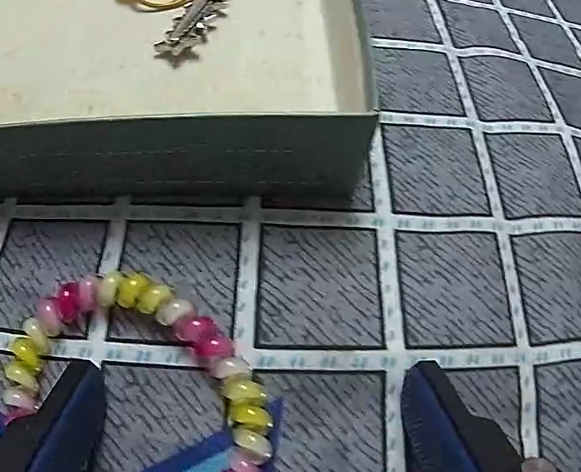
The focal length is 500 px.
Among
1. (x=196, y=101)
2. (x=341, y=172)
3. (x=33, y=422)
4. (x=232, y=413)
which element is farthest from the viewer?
(x=196, y=101)

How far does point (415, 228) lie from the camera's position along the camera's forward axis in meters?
0.149

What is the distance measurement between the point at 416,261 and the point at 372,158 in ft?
0.126

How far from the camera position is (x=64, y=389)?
9.4 cm

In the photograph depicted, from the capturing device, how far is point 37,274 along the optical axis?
131mm

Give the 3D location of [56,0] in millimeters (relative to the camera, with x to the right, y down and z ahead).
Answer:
(-106, -110, 195)

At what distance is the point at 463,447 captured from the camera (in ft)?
0.268

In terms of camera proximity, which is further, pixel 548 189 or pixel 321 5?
pixel 321 5

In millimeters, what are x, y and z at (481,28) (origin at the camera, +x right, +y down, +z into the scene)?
(90, -95, 207)

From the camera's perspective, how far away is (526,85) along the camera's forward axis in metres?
0.189

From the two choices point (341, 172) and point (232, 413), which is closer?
point (232, 413)

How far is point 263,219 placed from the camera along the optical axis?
0.147 m

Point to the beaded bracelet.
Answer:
(144,406)

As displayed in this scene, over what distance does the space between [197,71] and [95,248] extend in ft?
0.252

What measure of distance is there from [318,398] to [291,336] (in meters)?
0.018

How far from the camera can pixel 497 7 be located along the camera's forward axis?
22.1 centimetres

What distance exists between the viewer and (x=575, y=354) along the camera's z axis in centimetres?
13.1

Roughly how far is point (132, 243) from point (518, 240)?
11.9 centimetres
